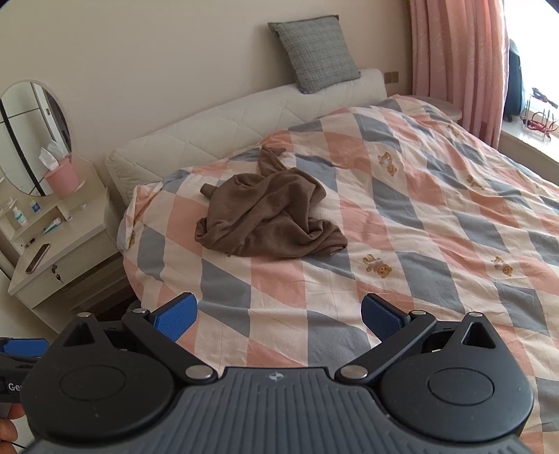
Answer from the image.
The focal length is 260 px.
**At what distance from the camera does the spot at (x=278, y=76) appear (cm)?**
110.7 centimetres

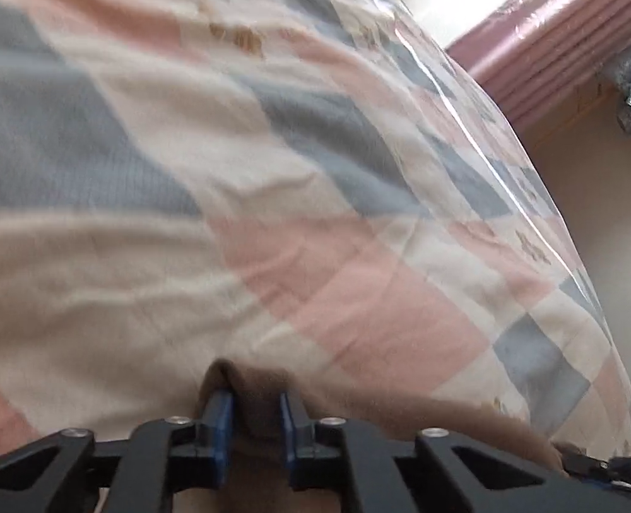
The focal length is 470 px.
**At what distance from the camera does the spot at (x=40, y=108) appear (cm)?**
16.6 centimetres

